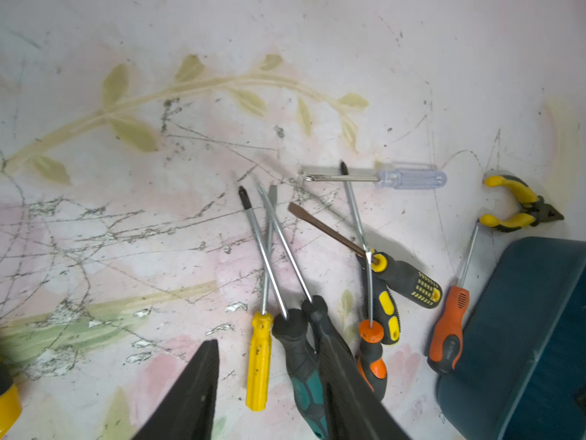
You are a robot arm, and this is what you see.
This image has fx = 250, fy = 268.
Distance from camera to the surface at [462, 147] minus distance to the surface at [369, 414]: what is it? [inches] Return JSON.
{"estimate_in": 7.9}

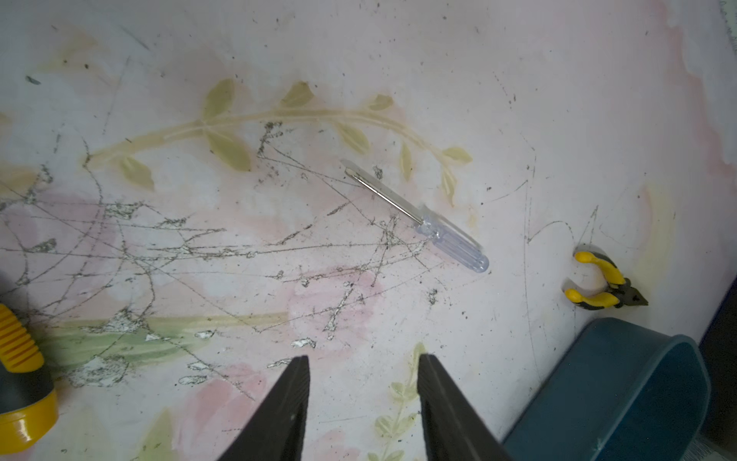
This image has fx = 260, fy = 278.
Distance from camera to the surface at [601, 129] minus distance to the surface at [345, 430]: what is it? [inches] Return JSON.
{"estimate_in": 1.7}

